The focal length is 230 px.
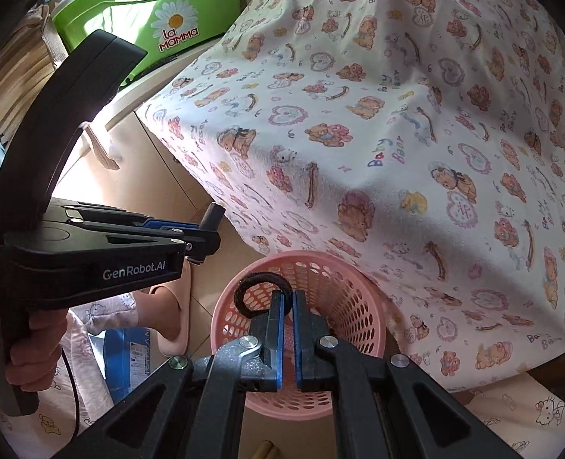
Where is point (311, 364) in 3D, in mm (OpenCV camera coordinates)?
(9, 44, 66)

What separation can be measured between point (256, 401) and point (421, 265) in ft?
0.881

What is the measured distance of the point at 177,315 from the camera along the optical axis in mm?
487

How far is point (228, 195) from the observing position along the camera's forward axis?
1.020ft

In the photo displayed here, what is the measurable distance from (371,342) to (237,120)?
32.2 cm

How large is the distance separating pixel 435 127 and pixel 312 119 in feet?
0.358

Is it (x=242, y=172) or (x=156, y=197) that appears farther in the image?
(x=156, y=197)

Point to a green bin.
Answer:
[139,19]

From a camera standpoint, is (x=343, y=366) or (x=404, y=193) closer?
(x=343, y=366)

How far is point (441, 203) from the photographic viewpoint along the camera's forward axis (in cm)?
11.2

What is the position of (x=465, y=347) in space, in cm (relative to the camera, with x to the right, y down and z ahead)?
(19.6, 12.6, 16.2)

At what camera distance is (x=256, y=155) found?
0.160 m

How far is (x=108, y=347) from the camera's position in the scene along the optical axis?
34.7 centimetres

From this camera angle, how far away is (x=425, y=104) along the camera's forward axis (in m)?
0.155

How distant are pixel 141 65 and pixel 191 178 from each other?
12.20 inches

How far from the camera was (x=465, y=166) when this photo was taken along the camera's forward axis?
12.7 cm

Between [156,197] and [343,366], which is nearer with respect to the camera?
[343,366]

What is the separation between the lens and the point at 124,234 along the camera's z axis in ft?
0.263
